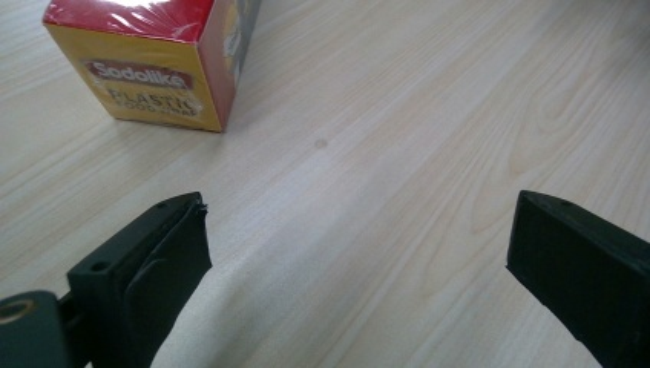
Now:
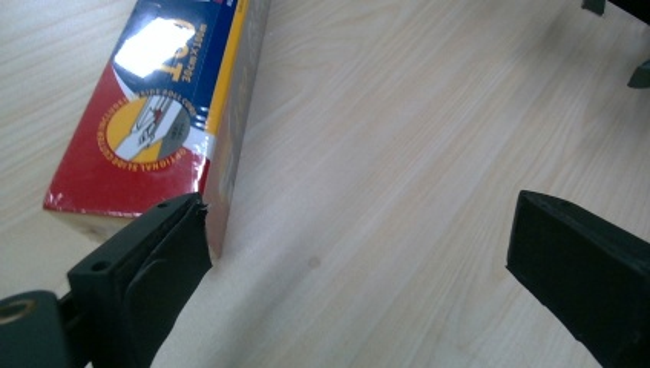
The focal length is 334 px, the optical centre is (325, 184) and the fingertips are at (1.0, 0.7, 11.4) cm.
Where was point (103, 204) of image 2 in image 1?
[102, 20]
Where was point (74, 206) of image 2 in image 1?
[74, 21]
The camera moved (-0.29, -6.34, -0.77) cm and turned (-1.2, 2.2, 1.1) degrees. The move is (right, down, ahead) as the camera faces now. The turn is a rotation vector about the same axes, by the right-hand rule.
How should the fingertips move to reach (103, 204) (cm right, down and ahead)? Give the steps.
In image 1: (102, 20)
Lens distortion: small
With the camera's turn undone = (102, 20) rotated by (1.2, -2.2, -1.1) degrees = (77, 11)
Parallax in y = 11 - 204 = -193 px
Pixels from centre = 11 - 184 = -173 px
Depth = (focal length · move down - pixels from centre · move ahead) / parallax = (334 · (-6.34) - (-173) · (-0.77)) / (-193) = (-2117.56 - 133.21) / (-193) = -2250.77 / (-193) = 11.7 cm
Right of the camera = (x - centre x) · depth / focal length = (103 - 325) · 11.7 / 334 = -7.8 cm
Down from the camera = (y - centre y) · depth / focal length = (204 - 184) · 11.7 / 334 = 0.7 cm
From the fingertips = (right, down, depth) - fingertips = (-7.8, 0.7, 11.7) - (1.0, 0.7, 11.4) = (-8.8, 0.0, 0.3) cm
If I closed now, would that point be between the fingertips? no
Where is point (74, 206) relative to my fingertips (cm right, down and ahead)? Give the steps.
In image 1: (74, 21)
Lens distortion: small
With the camera's turn undone = (74, 21) rotated by (1.2, -2.2, -1.1) degrees = (47, 12)
Parallax in y = 12 - 206 = -194 px
Pixels from centre = 12 - 184 = -172 px
Depth = (focal length · move down - pixels from centre · move ahead) / parallax = (334 · (-6.34) - (-172) · (-0.77)) / (-194) = (-2117.56 - 132.44) / (-194) = -2250 / (-194) = 11.6 cm
Right of the camera = (x - centre x) · depth / focal length = (74 - 325) · 11.6 / 334 = -8.7 cm
Down from the camera = (y - centre y) · depth / focal length = (206 - 184) · 11.6 / 334 = 0.8 cm
From the fingertips = (right, down, depth) - fingertips = (-8.7, 0.8, 11.6) - (1.0, 0.7, 11.4) = (-9.7, 0.1, 0.2) cm
If I closed now, would that point be between the fingertips? no
